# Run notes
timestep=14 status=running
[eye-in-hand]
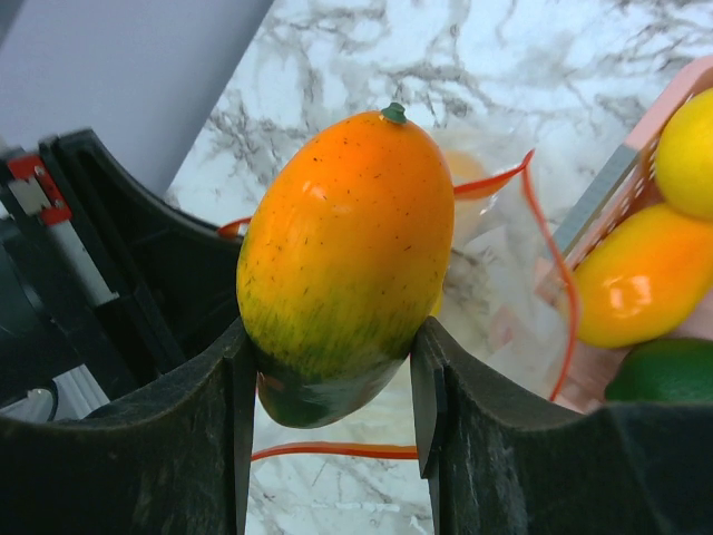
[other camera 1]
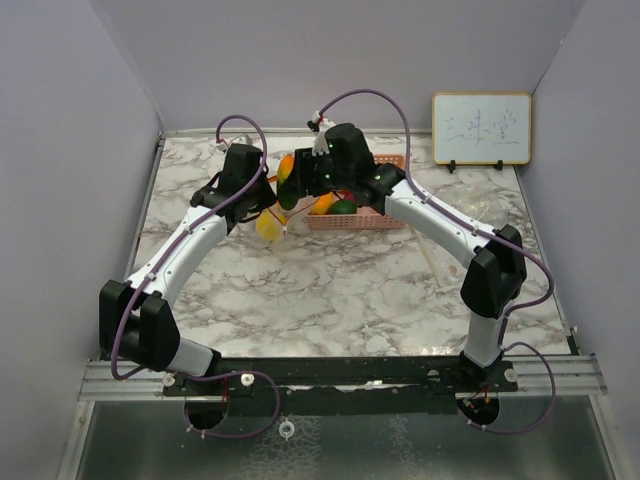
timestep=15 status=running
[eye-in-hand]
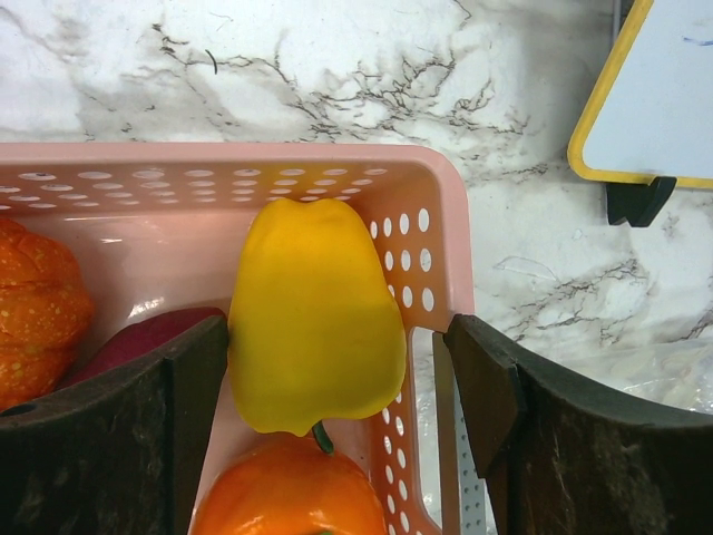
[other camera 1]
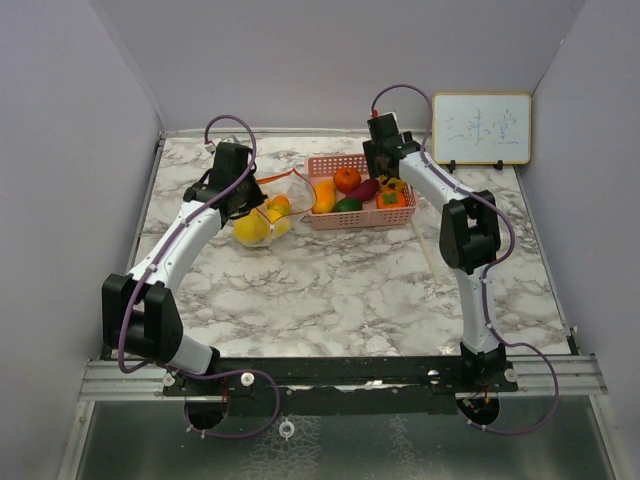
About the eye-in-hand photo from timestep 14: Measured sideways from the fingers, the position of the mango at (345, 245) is 0.4 cm to the right.
